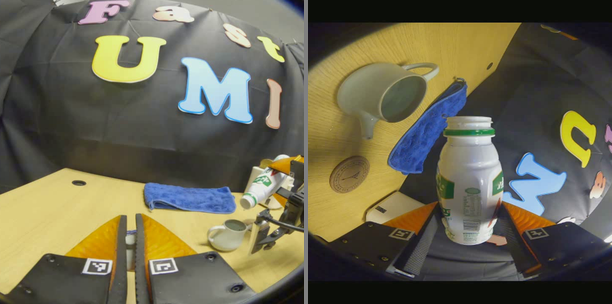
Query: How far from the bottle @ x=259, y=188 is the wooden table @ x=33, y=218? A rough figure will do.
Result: 22 inches
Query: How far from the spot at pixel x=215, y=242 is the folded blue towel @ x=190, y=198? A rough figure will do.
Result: 11 inches
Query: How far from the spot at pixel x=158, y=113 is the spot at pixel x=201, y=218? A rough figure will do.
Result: 21 inches
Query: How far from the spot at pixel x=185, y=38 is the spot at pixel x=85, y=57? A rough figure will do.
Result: 22 inches
